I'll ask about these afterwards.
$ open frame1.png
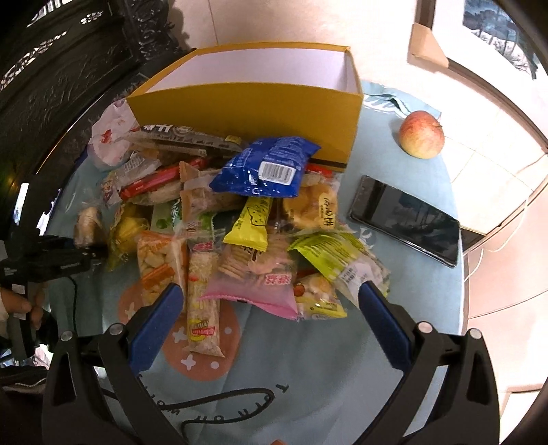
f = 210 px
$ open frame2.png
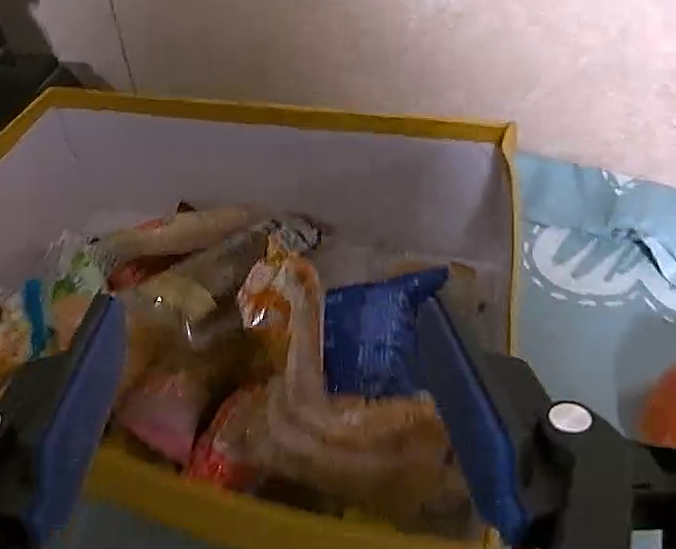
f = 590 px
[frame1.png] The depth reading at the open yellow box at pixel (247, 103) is 20.3 cm.
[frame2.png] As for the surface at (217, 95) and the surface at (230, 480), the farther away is the surface at (217, 95).
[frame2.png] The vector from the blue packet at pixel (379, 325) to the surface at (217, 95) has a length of 30.5 cm.
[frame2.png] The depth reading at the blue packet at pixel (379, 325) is 26.9 cm.
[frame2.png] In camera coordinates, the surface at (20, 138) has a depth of 35.0 cm.
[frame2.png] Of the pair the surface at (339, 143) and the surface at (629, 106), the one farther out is the surface at (629, 106).
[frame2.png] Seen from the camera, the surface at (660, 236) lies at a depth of 37.5 cm.
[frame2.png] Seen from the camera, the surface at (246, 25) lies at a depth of 42.4 cm.
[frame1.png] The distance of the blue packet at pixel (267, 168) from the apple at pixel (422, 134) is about 24.0 cm.
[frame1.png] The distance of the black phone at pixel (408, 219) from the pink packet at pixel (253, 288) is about 19.6 cm.
